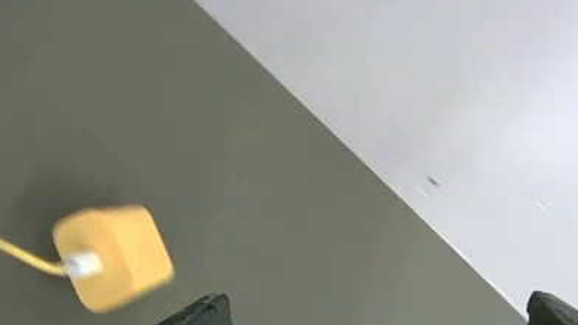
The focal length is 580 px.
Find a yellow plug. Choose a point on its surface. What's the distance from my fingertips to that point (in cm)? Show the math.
Where the fingertips would meet: pixel (377, 307), depth ≈ 14.9 cm
Yellow plug: pixel (111, 247), depth ≈ 26.5 cm
Forward = object depth - fingertip depth = 26.5 - 14.9 = 11.6 cm
Right of the fingertips ≈ -12.2 cm
Down from the fingertips ≈ -1.2 cm
Total distance = √(forward² + right² + down²) = √(11.6² + (-12.2)² + (-1.2)²) = 16.9 cm
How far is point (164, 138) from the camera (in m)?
0.332
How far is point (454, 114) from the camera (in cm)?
39.7
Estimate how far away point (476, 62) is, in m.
0.359
